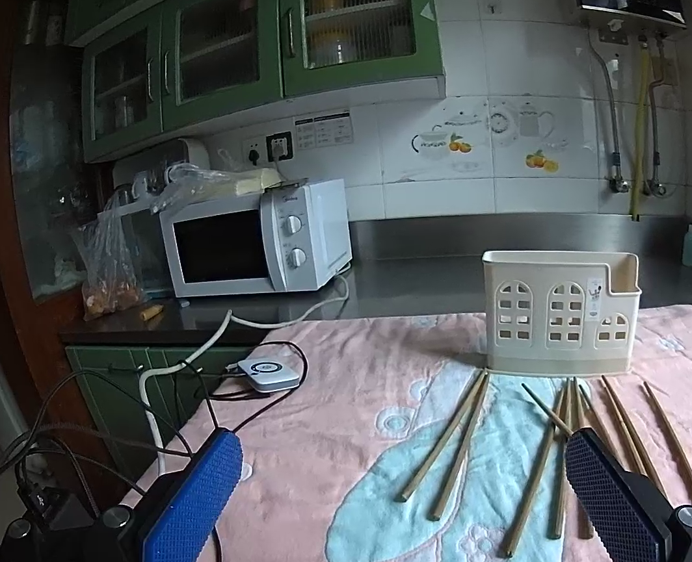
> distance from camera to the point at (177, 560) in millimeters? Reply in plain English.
In this image, the depth of the point at (177, 560) is roughly 67 millimetres.
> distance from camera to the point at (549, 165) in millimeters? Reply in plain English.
In this image, the depth of the point at (549, 165) is roughly 1037 millimetres.
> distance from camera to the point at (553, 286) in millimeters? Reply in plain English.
In this image, the depth of the point at (553, 286) is roughly 406 millimetres.
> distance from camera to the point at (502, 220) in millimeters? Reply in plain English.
In this image, the depth of the point at (502, 220) is roughly 1103 millimetres.
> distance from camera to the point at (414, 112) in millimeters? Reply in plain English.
In this image, the depth of the point at (414, 112) is roughly 1096 millimetres.
